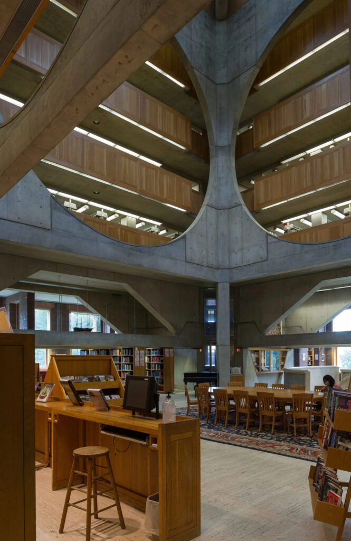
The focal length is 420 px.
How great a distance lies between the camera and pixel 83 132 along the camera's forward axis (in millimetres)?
15125

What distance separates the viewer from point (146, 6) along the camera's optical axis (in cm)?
260

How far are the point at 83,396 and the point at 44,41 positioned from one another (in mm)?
10629

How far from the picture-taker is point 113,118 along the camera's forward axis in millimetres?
14227

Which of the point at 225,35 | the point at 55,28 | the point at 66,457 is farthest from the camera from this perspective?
the point at 225,35

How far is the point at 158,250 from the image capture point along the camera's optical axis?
14000mm

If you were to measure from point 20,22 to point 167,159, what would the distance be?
13.6m

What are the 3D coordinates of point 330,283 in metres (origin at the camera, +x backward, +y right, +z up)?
(-16.34, 6.07, -0.53)

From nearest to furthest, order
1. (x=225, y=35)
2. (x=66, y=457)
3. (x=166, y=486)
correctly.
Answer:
(x=166, y=486)
(x=66, y=457)
(x=225, y=35)

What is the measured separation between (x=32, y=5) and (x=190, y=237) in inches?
442

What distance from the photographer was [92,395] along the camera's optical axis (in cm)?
477

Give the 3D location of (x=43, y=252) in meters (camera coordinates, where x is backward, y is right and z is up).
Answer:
(-11.77, -3.73, 0.50)

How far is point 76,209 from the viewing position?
17844 mm

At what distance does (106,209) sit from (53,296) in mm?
4640

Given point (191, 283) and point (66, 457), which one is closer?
point (66, 457)

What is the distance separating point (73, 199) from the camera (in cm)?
1588

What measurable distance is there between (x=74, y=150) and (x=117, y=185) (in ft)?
6.14

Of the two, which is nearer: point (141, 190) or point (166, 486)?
point (166, 486)

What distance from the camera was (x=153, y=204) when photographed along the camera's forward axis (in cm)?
1645

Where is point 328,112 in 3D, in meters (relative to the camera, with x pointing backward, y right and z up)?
(-13.64, 5.01, 5.16)

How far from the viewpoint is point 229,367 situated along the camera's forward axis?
1541cm

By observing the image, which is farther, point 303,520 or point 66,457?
point 66,457

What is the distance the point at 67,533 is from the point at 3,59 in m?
4.94
